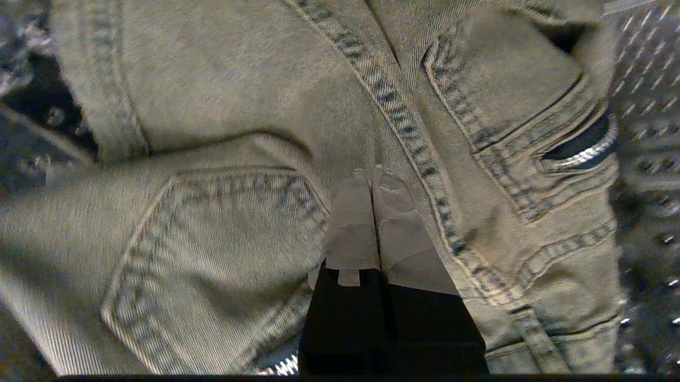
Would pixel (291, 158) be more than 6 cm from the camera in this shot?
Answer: yes
